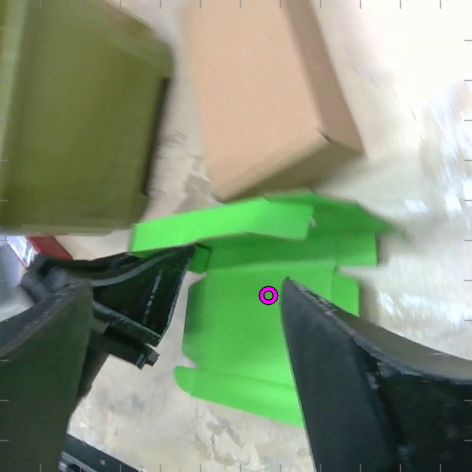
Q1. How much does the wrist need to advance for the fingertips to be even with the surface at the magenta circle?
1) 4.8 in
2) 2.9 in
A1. 2) 2.9 in

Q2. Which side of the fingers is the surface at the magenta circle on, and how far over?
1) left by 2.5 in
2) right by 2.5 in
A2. 2) right by 2.5 in

